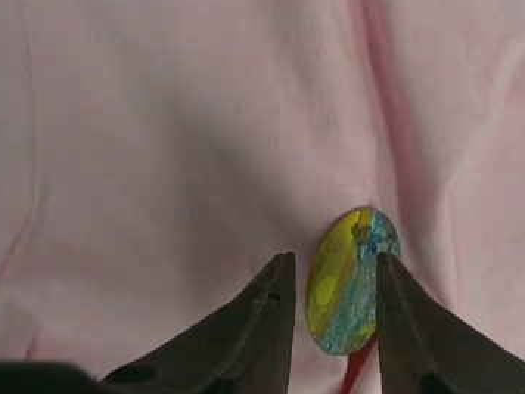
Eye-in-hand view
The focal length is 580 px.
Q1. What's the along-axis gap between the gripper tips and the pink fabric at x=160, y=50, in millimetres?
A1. 38

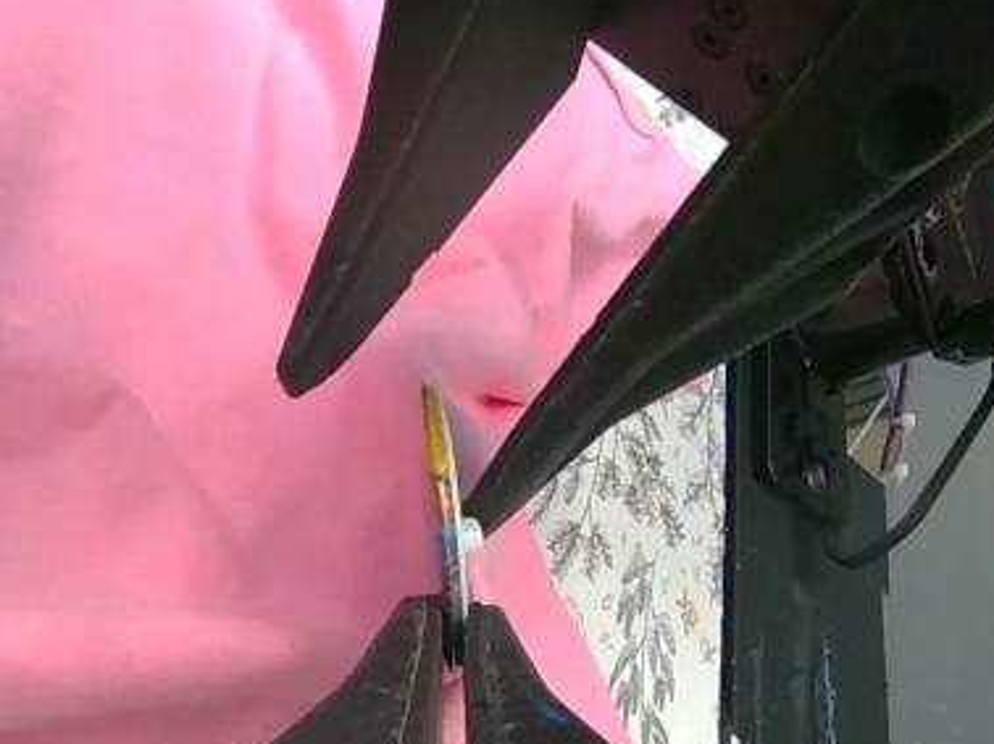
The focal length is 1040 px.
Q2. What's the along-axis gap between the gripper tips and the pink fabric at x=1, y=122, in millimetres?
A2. 158

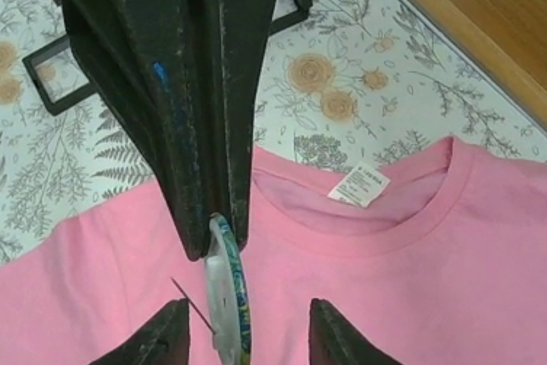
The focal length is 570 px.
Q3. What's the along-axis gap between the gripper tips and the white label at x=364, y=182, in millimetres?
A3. 243

